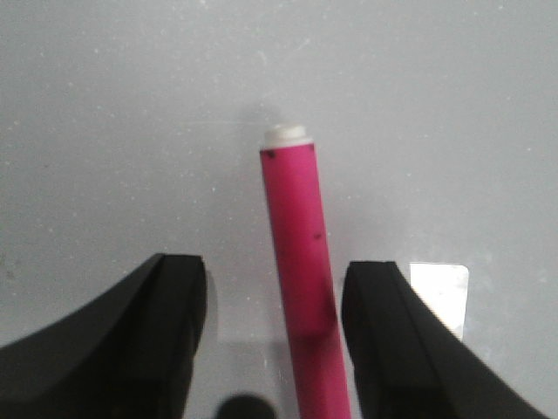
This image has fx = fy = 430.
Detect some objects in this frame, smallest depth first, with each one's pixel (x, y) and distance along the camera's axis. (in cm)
1. pink marker: [288, 156], 11.3 cm
2. white plastic piece: [279, 136], 11.7 cm
3. white plastic piece: [443, 288], 13.6 cm

